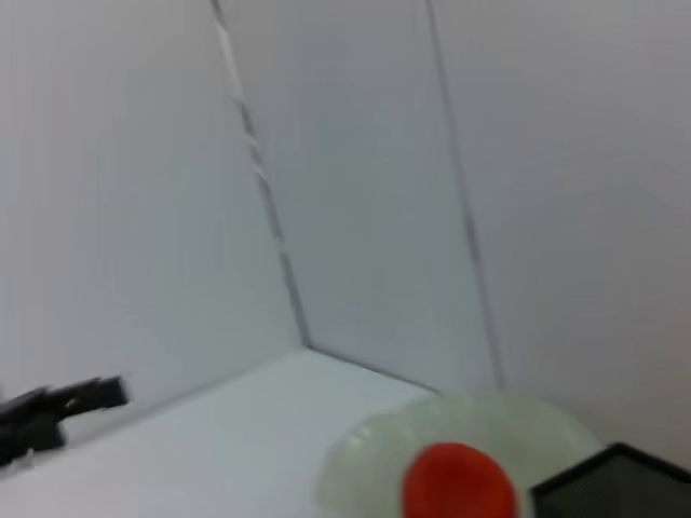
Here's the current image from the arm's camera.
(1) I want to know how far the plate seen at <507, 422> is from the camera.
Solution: That's 56.6 cm.
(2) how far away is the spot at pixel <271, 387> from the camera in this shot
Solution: Somewhere near 85.4 cm.
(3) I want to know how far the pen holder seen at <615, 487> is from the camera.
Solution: The pen holder seen at <615, 487> sits about 36.2 cm away.
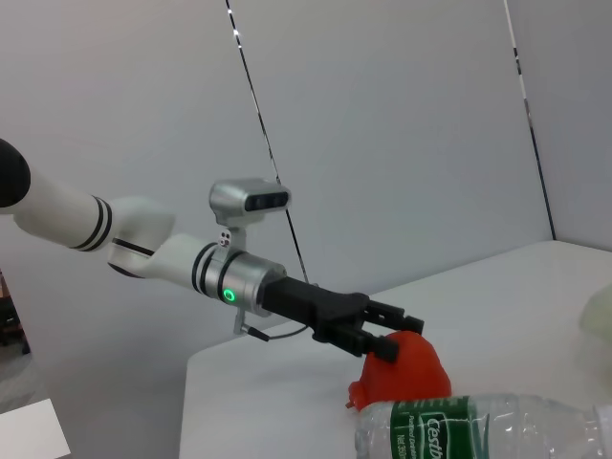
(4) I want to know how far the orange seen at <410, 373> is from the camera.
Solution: That's 48.9 cm.
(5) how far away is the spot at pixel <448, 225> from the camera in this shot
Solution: Somewhere near 91.2 cm.
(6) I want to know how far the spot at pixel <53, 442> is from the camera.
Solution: The spot at pixel <53, 442> sits about 98.0 cm away.
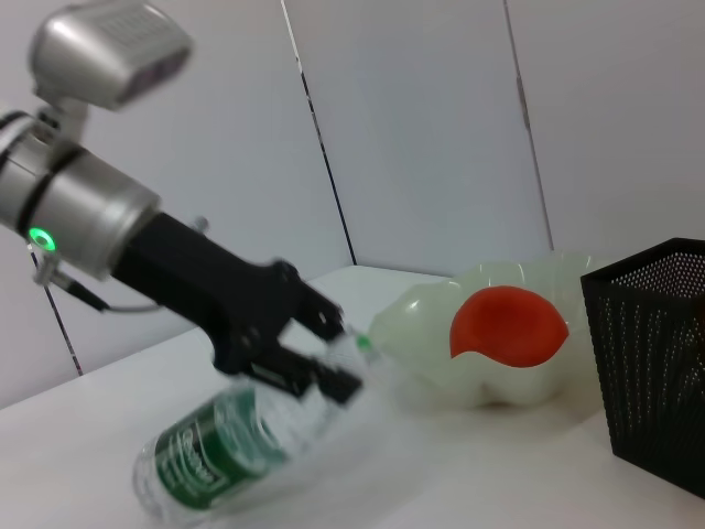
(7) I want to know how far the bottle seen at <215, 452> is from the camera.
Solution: That's 37.5 cm.
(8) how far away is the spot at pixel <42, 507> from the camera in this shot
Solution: Somewhere near 50.9 cm.
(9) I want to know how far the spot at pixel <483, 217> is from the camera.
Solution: The spot at pixel <483, 217> sits about 71.1 cm away.
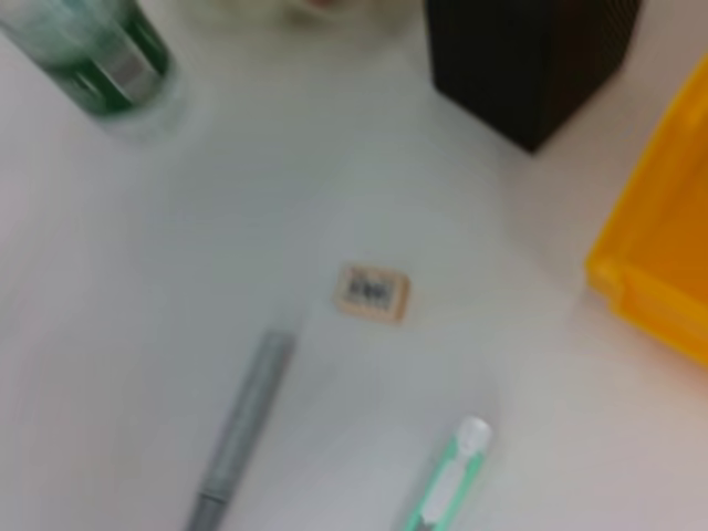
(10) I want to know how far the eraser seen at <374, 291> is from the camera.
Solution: That's 31.9 cm.
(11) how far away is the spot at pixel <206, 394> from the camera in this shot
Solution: Somewhere near 32.1 cm.
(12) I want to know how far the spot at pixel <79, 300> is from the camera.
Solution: The spot at pixel <79, 300> sits about 35.4 cm away.
